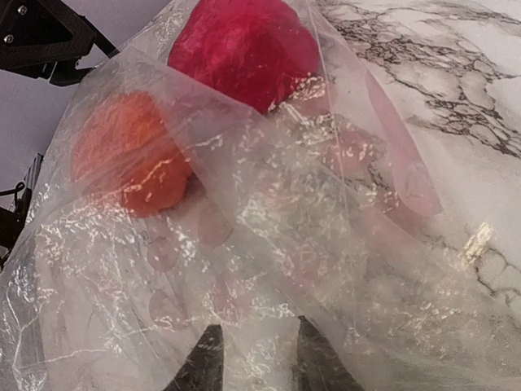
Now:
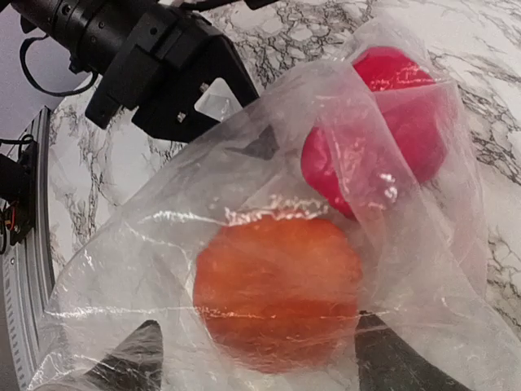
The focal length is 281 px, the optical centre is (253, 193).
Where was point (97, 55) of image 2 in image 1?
moved
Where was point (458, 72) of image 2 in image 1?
[408, 24]
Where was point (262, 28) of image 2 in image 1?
hidden
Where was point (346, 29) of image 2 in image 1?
hidden
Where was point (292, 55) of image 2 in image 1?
hidden
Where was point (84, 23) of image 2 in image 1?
out of view
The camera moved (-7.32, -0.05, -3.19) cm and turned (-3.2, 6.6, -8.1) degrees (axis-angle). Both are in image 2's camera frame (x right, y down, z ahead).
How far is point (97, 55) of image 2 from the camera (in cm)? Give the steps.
Match in image 1: it moved, so can't triangulate
Depth by eye ≈ 12.3 cm
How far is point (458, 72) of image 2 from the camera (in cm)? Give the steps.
Match in image 1: (408, 24)
Lens distortion: too large to triangulate
Depth by eye ≈ 17.4 cm
